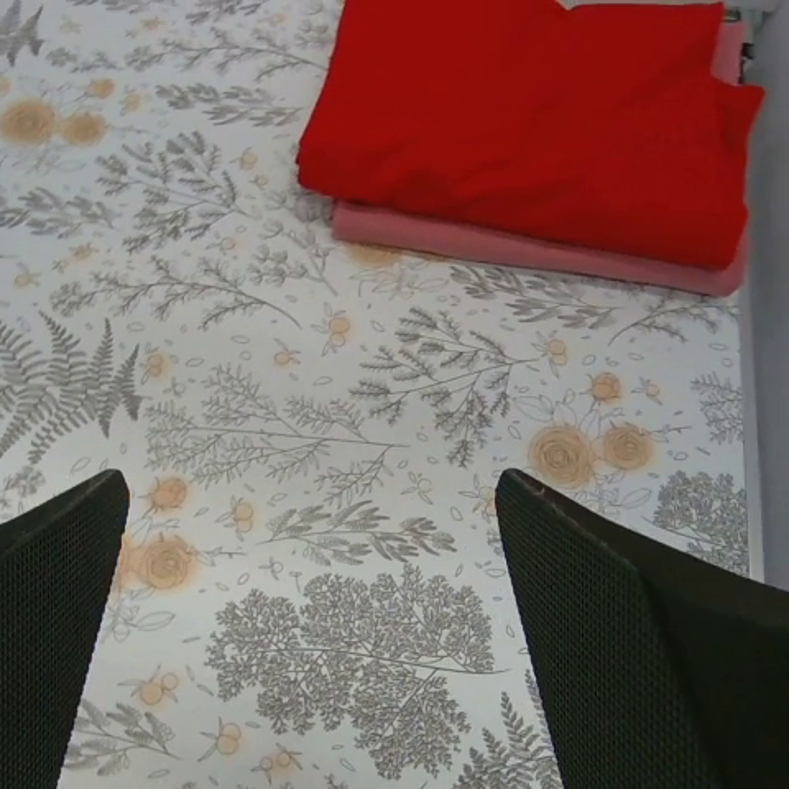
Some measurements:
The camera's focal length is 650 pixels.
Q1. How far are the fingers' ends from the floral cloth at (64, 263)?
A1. Something like 13.1 in.

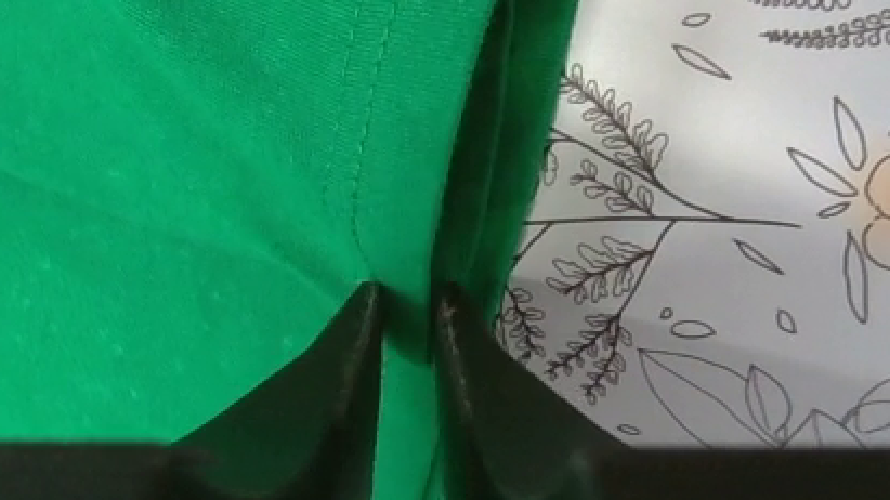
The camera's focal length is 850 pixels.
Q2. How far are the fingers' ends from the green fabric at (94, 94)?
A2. Something like 3.0 in.

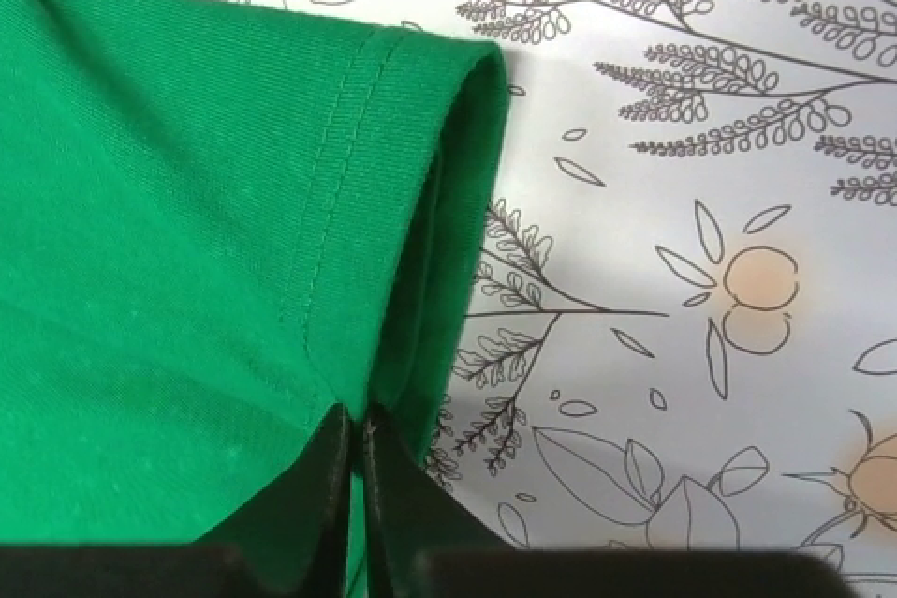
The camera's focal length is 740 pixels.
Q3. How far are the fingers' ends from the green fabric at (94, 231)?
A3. Something like 2.8 in.

